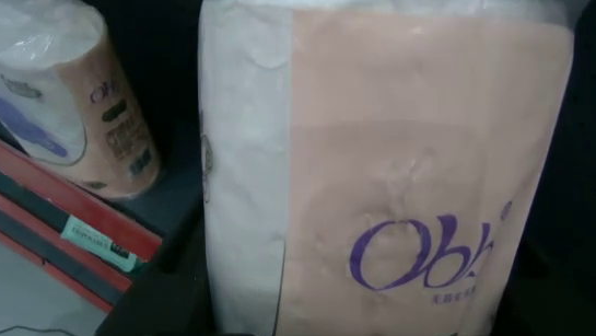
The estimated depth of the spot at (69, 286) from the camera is 112 cm.
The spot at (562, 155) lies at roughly 38 cm from the camera.
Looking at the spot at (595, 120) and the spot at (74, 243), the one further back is the spot at (74, 243).
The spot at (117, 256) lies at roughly 74 cm from the camera.
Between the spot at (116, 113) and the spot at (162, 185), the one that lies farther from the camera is the spot at (162, 185).
